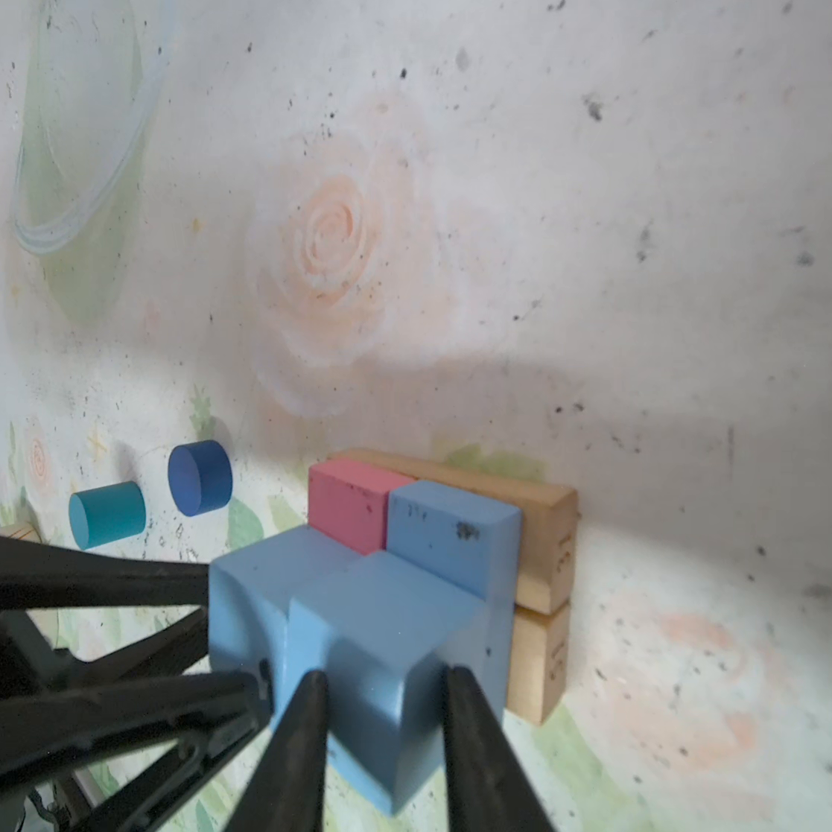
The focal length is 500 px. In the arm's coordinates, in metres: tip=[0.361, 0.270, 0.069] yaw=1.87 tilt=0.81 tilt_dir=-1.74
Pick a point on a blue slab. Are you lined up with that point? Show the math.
Blue slab: pixel (381, 622)
Going straight down, the gripper lands at: (379, 698)
Gap right in the image ≈ -0.003 m
Gap up in the image ≈ 0.011 m
Image right, in the arm's axes = (cos(yaw), sin(yaw)) = (cos(1.87), sin(1.87)) = (-0.295, 0.956)
Image up, in the arm's axes = (-sin(yaw), cos(yaw)) = (-0.956, -0.295)
Move = gap right × image right + gap up × image up = -0.003 × (-0.295, 0.956) + 0.011 × (-0.956, -0.295) = (-0.010, -0.006) m
Target = tip + move = (0.361, 0.270) + (-0.010, -0.006) = (0.351, 0.264) m
Length of the move = √((-0.010)² + (-0.006)²) = 0.012 m
Lined up (within 0.02 m)? 0.012 < 0.02, so yes
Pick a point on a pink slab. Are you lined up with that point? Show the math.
Pink slab: pixel (351, 488)
Going straight down, the gripper lands at: (379, 698)
Gap right in the image ≈ -0.033 m
Gap up in the image ≈ 0.027 m
Image right, in the arm's axes = (cos(yaw), sin(yaw)) = (cos(1.87), sin(1.87)) = (-0.295, 0.956)
Image up, in the arm's axes = (-sin(yaw), cos(yaw)) = (-0.956, -0.295)
Move = gap right × image right + gap up × image up = -0.033 × (-0.295, 0.956) + 0.027 × (-0.956, -0.295) = (-0.016, -0.040) m
Target = tip + move = (0.361, 0.270) + (-0.016, -0.040) = (0.345, 0.230) m
Length of the move = √((-0.016)² + (-0.040)²) = 0.043 m
Lined up (within 0.02 m)? 0.043 ≥ 0.02, so no
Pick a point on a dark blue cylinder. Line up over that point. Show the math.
Dark blue cylinder: pixel (198, 470)
Going straight down, the gripper lands at: (379, 698)
Gap right in the image ≈ -0.139 m
Gap up in the image ≈ 0.010 m
Image right, in the arm's axes = (cos(yaw), sin(yaw)) = (cos(1.87), sin(1.87)) = (-0.295, 0.956)
Image up, in the arm's axes = (-sin(yaw), cos(yaw)) = (-0.956, -0.295)
Move = gap right × image right + gap up × image up = -0.139 × (-0.295, 0.956) + 0.010 × (-0.956, -0.295) = (0.031, -0.136) m
Target = tip + move = (0.361, 0.270) + (0.031, -0.136) = (0.392, 0.134) m
Length of the move = √(0.031² + (-0.136)²) = 0.139 m
Lined up to begin with (within 0.02 m)? 0.139 ≥ 0.02, so no
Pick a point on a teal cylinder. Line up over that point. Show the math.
Teal cylinder: pixel (109, 510)
Going straight down, the gripper lands at: (379, 698)
Gap right in the image ≈ -0.231 m
Gap up in the image ≈ -0.025 m, after correcting for the viewing angle (in raw pixels, the point is above the landing spot)
Image right, in the arm's axes = (cos(yaw), sin(yaw)) = (cos(1.87), sin(1.87)) = (-0.295, 0.956)
Image up, in the arm's axes = (-sin(yaw), cos(yaw)) = (-0.956, -0.295)
Move = gap right × image right + gap up × image up = -0.231 × (-0.295, 0.956) + (-0.025) × (-0.956, -0.295) = (0.092, -0.213) m
Target = tip + move = (0.361, 0.270) + (0.092, -0.213) = (0.453, 0.057) m
Length of the move = √(0.092² + (-0.213)²) = 0.232 m
Lined up to begin with (within 0.02 m)? 0.232 ≥ 0.02, so no
